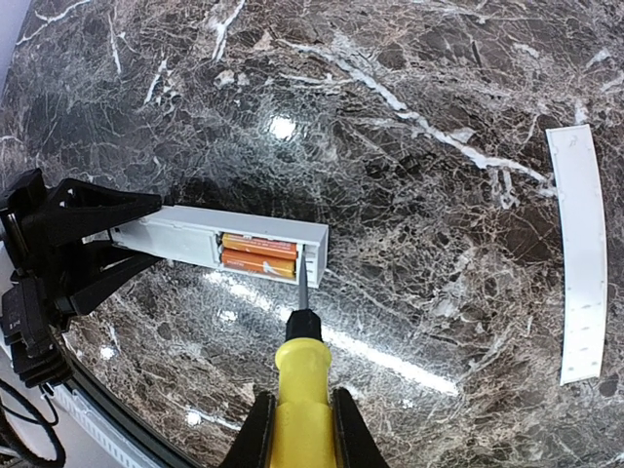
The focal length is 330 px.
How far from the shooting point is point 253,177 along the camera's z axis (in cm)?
20.7

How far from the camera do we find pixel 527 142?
5.81 inches

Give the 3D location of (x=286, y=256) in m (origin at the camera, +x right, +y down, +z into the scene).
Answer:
(-0.009, 0.011, 0.175)

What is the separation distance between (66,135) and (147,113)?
0.444 feet

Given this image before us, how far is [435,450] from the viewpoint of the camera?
182 mm

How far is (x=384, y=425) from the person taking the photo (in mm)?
193

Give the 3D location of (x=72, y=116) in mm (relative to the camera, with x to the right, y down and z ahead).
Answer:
(-240, -124, 277)

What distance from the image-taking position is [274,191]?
7.99 inches

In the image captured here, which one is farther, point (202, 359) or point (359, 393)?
point (202, 359)

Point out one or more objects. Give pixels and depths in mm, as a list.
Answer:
- screwdriver (299, 385): 89 mm

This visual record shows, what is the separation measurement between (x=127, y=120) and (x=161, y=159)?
5.9 centimetres

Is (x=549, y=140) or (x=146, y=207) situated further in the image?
(x=146, y=207)

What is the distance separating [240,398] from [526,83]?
284 mm

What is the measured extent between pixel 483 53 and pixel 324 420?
0.191 metres

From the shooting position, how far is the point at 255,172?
206 millimetres

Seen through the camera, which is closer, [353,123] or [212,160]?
[353,123]

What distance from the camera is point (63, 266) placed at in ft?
0.576

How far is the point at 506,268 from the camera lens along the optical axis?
0.159 m
